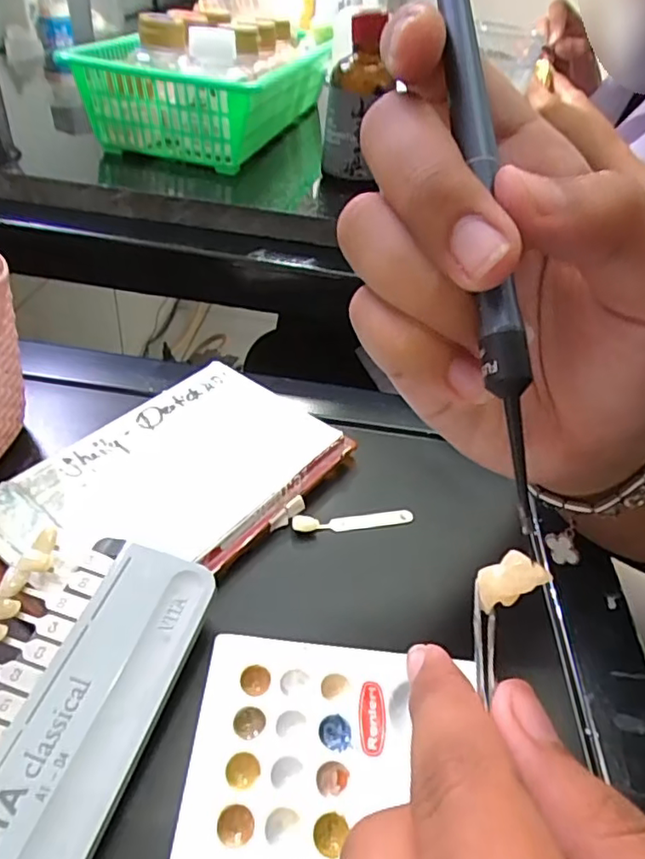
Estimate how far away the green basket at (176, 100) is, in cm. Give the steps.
Edge pixels: (55, 59), (325, 72)
True size: about 21.2 cm
Apparent size = sqrt((325 - 55)^2 + (72 - 59)^2) = 270 px
Focal length: about 580 px
Distance = focal length * true size / apparent size = 580 * 21.2 / 270 = 45.5 cm
